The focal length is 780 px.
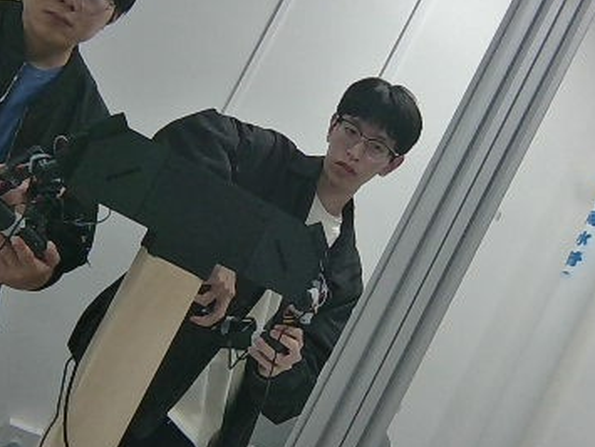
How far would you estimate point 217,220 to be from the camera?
117.6cm

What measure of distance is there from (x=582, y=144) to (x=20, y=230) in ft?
7.13

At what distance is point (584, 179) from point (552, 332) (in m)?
0.65

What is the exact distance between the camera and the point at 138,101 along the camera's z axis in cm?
241.2

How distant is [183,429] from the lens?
57.25 inches

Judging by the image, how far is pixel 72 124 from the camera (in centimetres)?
149.8

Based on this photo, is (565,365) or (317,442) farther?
(565,365)

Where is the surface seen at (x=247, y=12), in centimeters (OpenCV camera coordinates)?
(-16.0, -67.4, 246.9)

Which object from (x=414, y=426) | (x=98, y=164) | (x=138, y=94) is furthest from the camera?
(x=414, y=426)

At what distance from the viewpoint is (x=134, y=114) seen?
241.4 centimetres

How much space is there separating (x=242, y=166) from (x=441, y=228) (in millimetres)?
906

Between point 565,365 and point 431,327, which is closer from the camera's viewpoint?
point 431,327

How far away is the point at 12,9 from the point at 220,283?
0.66 meters

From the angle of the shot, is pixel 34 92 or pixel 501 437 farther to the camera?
pixel 501 437

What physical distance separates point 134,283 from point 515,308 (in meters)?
1.97

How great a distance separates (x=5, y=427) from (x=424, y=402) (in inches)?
54.83

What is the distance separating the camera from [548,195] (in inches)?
110.95

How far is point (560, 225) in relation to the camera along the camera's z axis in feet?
9.34

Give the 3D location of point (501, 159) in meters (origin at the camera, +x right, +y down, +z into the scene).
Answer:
(0.165, -0.052, 0.630)

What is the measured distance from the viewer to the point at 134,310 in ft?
3.81

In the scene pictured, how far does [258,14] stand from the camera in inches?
97.61

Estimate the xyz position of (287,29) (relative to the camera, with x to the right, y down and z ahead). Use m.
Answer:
(-0.032, -0.627, 2.497)

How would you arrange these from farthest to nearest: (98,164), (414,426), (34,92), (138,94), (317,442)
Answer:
1. (414,426)
2. (138,94)
3. (34,92)
4. (98,164)
5. (317,442)
